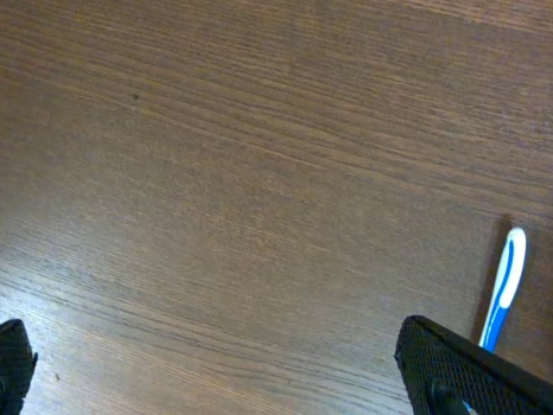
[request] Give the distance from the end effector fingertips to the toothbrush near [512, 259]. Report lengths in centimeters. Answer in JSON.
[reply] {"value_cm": 22.7}
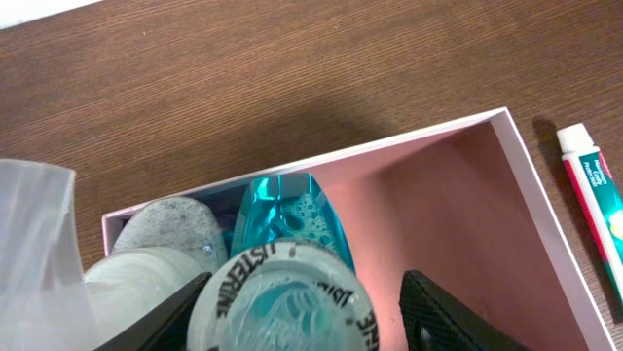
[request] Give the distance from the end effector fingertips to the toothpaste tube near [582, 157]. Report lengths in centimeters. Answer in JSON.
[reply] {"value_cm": 23.5}
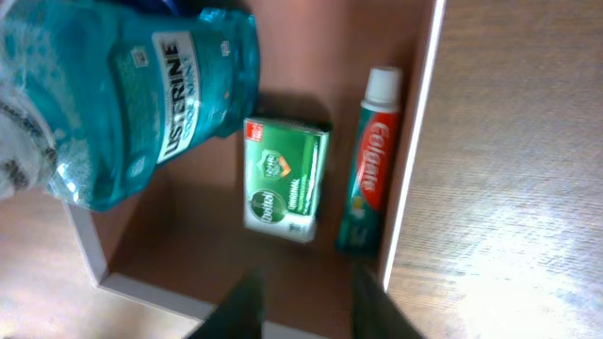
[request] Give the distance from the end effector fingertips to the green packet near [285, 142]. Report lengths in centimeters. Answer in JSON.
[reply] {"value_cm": 11.5}
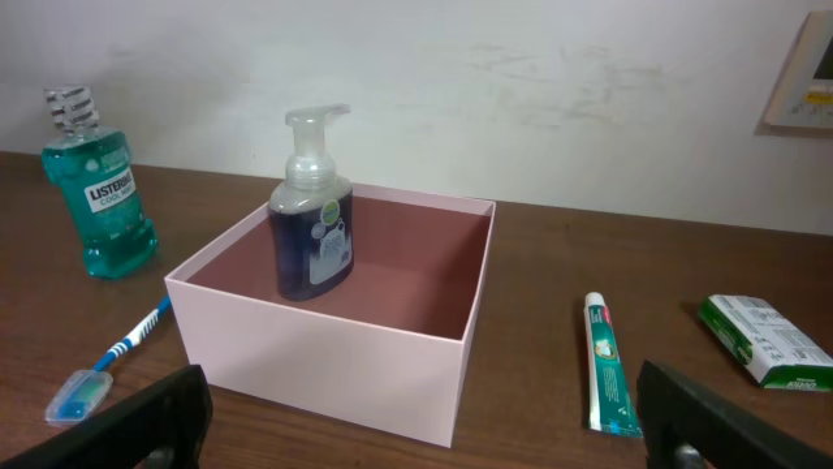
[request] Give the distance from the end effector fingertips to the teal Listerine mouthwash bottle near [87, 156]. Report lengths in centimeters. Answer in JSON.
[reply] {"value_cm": 40.4}
